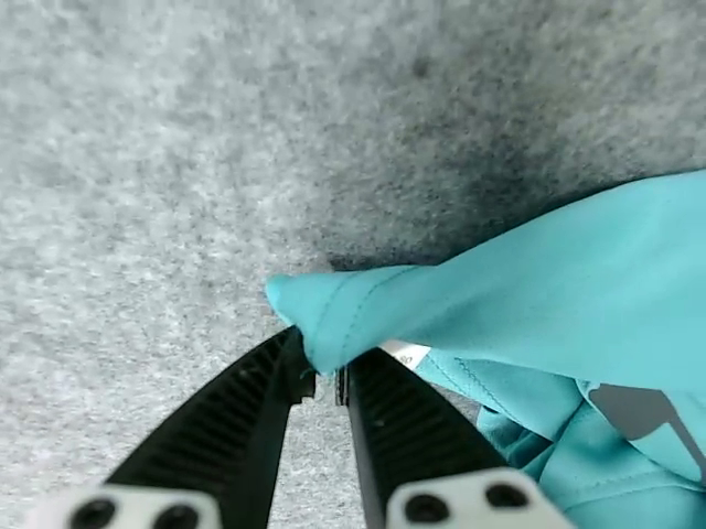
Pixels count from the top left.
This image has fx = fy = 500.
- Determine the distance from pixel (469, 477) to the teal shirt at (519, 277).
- About 6.4 centimeters
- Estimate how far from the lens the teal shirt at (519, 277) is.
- About 12.9 centimeters
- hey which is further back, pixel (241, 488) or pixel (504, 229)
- Pixel (504, 229)
